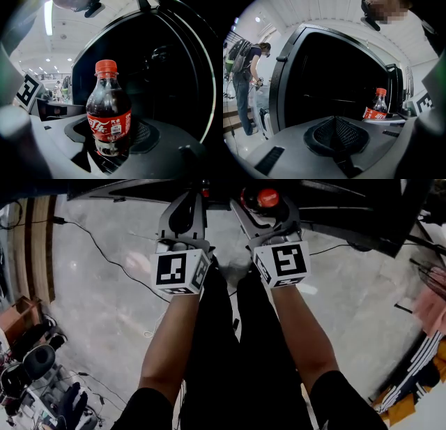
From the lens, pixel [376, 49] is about 1118 mm away.
